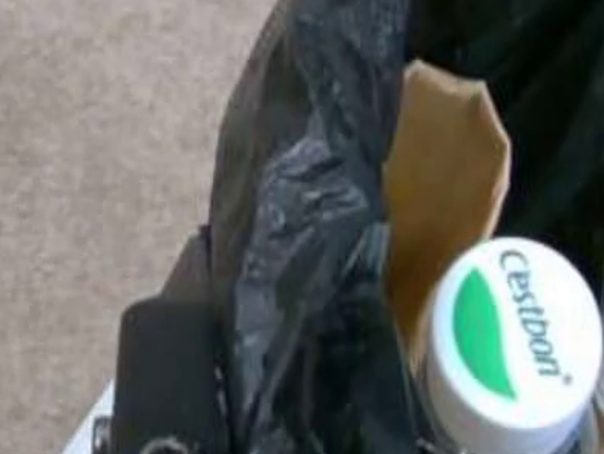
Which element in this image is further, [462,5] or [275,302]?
[462,5]

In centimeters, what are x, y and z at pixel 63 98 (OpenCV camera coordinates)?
(-17.9, -7.2, 54.9)

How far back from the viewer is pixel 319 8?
0.410 ft

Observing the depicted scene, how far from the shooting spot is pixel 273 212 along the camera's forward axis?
0.363 ft

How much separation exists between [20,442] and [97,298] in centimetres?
10.1

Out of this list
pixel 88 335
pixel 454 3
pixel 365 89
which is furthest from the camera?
pixel 88 335

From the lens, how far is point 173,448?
0.093 meters

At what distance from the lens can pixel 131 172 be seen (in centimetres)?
56.0

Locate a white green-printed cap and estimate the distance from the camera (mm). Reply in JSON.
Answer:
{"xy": [512, 341], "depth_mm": 138}

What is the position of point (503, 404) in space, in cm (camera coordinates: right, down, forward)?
(3.4, 2.3, 13.4)

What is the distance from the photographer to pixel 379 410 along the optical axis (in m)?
0.098

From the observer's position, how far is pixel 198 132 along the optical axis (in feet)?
2.060

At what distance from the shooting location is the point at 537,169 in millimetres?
193

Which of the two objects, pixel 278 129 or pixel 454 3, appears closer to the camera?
pixel 278 129

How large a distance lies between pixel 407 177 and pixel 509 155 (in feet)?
0.074

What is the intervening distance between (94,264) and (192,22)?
0.247m

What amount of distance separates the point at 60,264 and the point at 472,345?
15.58 inches

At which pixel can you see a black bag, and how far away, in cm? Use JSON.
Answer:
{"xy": [324, 353], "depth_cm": 10.1}

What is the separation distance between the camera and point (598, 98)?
0.610ft
